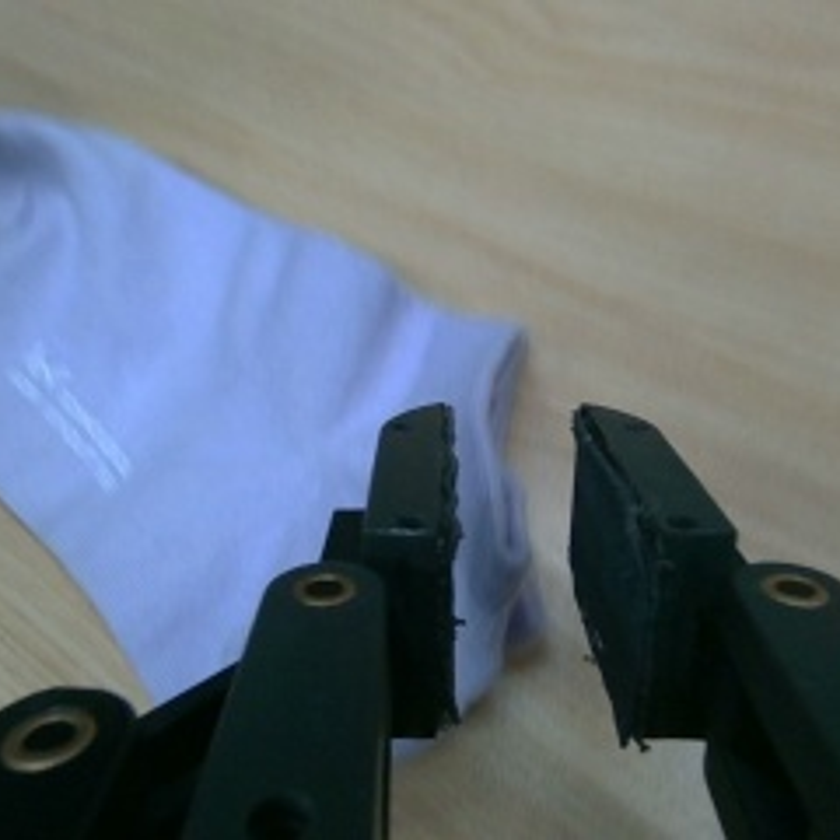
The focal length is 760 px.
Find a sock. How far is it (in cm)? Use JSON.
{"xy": [155, 355], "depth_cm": 16.9}
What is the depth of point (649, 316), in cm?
16.6
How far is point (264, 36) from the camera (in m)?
0.24
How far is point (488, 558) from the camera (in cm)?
12.9
